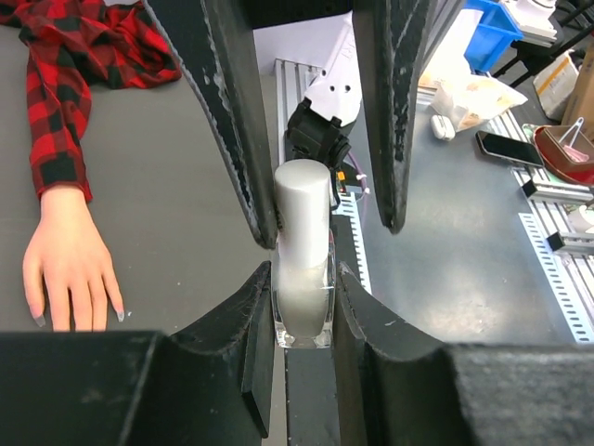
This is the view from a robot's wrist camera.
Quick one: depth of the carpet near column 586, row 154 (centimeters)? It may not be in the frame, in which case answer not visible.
not visible

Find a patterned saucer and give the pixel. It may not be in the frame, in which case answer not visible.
not visible

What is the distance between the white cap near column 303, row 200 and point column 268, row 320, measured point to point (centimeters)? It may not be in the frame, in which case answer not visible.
4.1 cm

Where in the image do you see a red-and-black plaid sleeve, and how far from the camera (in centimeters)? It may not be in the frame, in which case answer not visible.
column 74, row 65, 54.6 cm

